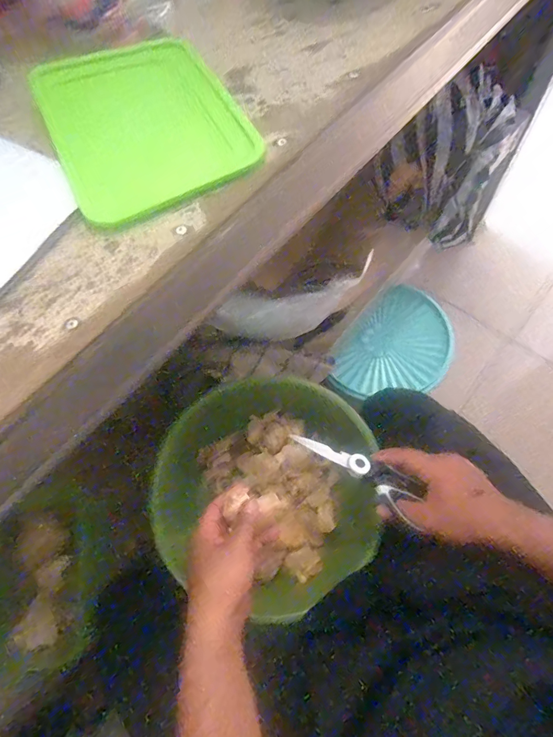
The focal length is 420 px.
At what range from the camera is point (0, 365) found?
0.276m

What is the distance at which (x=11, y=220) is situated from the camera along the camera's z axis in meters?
0.323

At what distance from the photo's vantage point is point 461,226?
0.842 m

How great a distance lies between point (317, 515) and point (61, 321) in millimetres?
471

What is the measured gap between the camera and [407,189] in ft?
2.679

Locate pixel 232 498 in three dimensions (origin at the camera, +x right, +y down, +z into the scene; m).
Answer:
(-0.049, 0.145, 0.463)

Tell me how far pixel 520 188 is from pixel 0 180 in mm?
1275

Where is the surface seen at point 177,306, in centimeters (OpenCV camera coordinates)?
(-8.0, -5.0, 33.5)

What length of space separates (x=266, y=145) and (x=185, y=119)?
3.04 inches

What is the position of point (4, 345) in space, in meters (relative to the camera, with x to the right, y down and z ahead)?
(-0.185, -0.015, 0.283)

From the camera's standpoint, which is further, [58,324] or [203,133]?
[203,133]

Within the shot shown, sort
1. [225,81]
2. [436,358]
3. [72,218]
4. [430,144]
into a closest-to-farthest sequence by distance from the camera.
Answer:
[72,218] → [225,81] → [430,144] → [436,358]

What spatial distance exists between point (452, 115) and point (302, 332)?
1.563ft

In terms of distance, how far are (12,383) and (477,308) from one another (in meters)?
1.222

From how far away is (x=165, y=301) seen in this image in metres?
0.322

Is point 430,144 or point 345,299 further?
point 430,144

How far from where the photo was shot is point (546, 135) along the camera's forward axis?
1018 mm

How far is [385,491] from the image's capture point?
1.486ft

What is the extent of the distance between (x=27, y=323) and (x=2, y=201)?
12.0 cm

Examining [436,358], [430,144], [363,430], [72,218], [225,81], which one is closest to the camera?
[72,218]

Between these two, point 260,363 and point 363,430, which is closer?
point 363,430

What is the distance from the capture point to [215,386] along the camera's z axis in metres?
0.640

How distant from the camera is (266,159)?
0.333 meters
